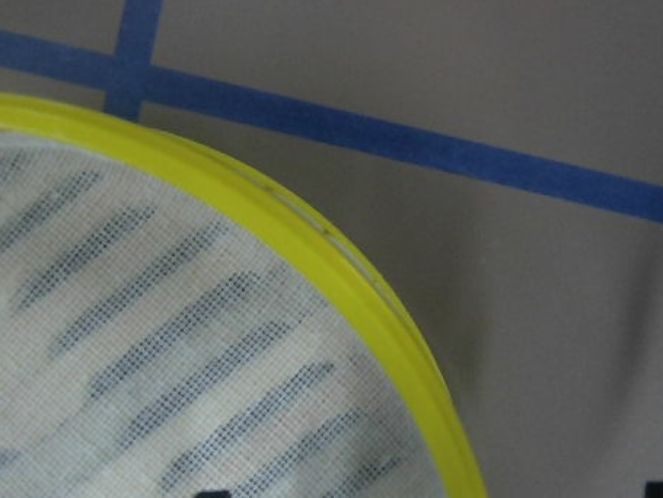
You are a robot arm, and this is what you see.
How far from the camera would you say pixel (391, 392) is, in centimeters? 16.8
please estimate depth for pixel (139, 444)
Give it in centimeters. 18.2
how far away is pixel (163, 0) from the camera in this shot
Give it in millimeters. 186
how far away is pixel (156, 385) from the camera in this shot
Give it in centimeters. 17.9
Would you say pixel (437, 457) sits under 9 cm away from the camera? Nope.
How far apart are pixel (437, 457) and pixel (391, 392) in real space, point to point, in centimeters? 2.8
